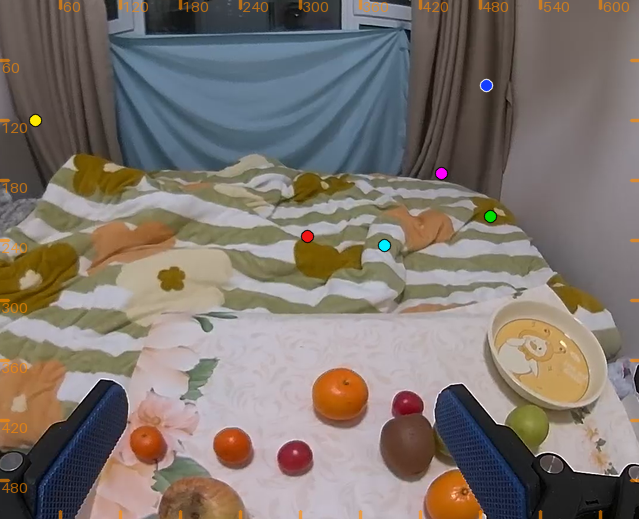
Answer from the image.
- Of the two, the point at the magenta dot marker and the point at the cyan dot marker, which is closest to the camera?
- the point at the cyan dot marker
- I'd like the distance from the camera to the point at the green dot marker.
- about 117.7 centimeters
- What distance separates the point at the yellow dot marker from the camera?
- about 113.7 centimeters
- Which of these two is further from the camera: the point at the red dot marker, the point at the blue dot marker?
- the point at the blue dot marker
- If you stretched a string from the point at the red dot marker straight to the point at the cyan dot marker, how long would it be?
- about 23.4 centimeters
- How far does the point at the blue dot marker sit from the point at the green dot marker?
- about 60.6 centimeters
